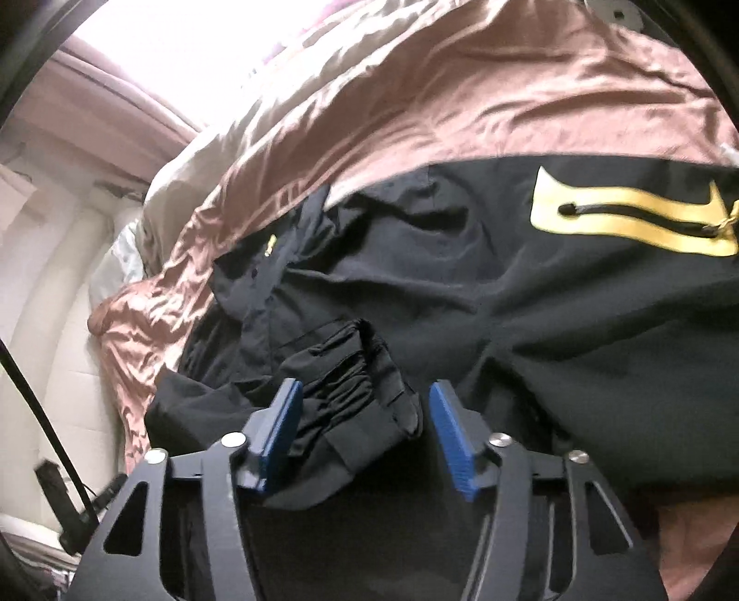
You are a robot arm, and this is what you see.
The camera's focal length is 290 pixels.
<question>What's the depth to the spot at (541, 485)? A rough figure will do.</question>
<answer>6 centimetres</answer>
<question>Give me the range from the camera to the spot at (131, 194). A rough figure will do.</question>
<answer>114 centimetres</answer>
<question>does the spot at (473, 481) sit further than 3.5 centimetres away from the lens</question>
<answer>yep</answer>
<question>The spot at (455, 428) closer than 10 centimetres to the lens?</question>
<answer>yep</answer>
